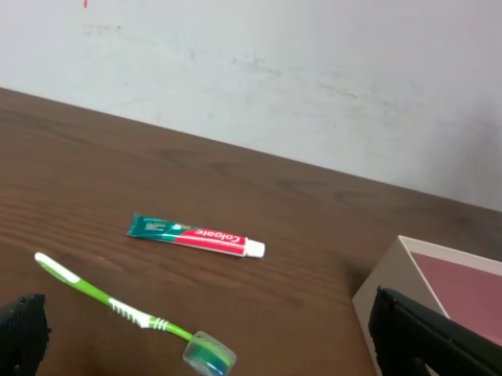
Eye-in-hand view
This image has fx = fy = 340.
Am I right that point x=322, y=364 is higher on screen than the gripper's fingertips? No.
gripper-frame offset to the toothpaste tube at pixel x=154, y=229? 5.1 cm left, then 12.6 cm down, then 23.5 cm forward.
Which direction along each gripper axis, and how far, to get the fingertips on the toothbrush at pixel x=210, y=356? 0.7 cm right, then 15.1 cm down, then 10.0 cm forward.
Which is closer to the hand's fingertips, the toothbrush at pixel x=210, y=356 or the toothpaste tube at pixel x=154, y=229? The toothbrush.
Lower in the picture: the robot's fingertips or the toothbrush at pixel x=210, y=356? The toothbrush at pixel x=210, y=356.
